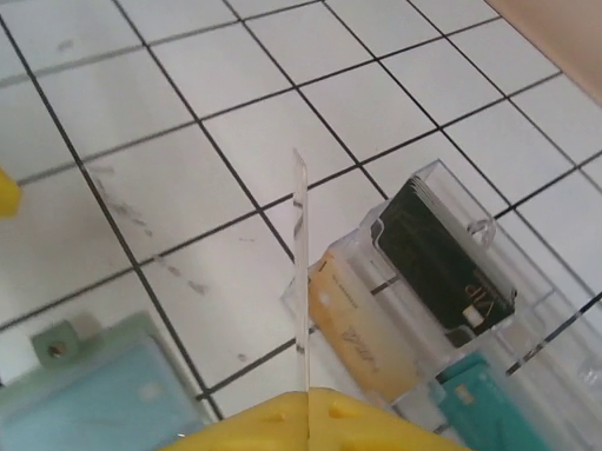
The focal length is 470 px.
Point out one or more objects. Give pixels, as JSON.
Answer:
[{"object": "thin card", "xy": [299, 264]}]

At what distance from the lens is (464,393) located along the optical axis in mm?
259

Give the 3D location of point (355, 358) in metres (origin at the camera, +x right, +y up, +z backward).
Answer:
(0.034, -0.084, -0.292)

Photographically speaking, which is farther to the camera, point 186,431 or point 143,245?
point 143,245

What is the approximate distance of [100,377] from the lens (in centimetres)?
27.0

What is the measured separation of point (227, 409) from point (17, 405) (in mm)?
120

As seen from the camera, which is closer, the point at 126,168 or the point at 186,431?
the point at 186,431

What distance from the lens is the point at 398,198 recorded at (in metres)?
0.28

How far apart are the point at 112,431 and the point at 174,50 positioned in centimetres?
33.0

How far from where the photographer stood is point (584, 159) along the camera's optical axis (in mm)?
460

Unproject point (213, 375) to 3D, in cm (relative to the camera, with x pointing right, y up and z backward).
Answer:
(-5.5, -9.5, -29.1)

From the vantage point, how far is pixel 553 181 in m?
0.44

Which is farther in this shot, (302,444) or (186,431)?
(186,431)

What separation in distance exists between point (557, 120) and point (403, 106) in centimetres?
17.0

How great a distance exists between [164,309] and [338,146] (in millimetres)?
203

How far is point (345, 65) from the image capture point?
0.47 meters

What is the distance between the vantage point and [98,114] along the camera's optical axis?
37.9cm

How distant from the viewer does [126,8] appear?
45.0 cm
